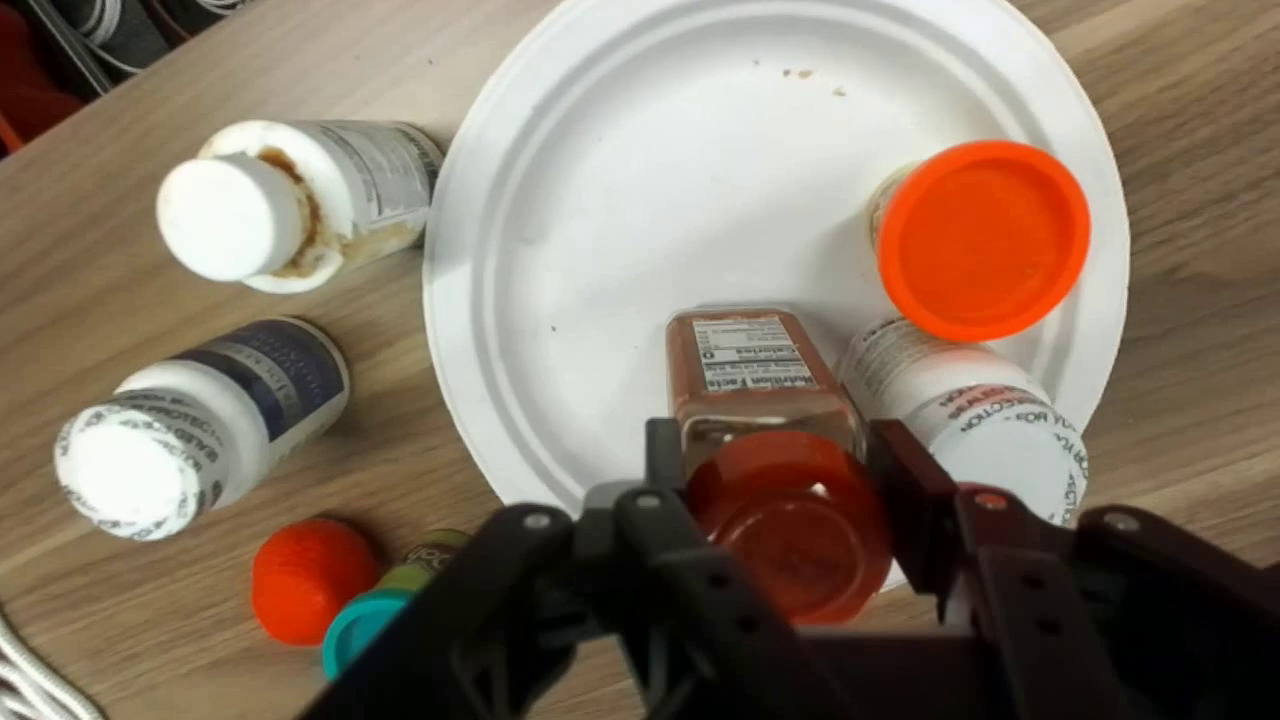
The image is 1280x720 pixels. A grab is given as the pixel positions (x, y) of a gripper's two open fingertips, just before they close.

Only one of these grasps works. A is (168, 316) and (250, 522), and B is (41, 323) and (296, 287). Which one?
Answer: A

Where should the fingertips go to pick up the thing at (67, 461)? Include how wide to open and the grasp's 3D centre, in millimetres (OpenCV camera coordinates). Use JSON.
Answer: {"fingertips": [[133, 332], [274, 515]], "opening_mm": 68, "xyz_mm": [-132, 19, 222]}

